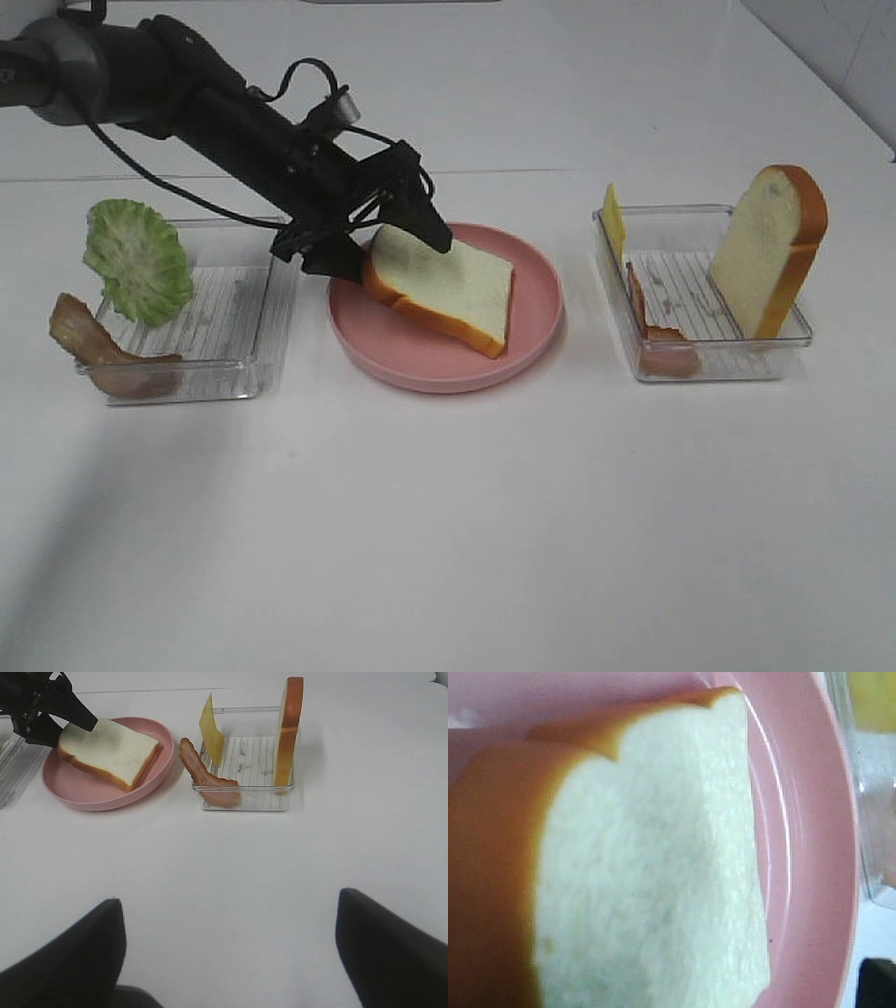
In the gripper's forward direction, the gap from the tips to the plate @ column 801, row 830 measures 116mm.
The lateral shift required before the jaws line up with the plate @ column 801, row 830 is 52mm to the right.
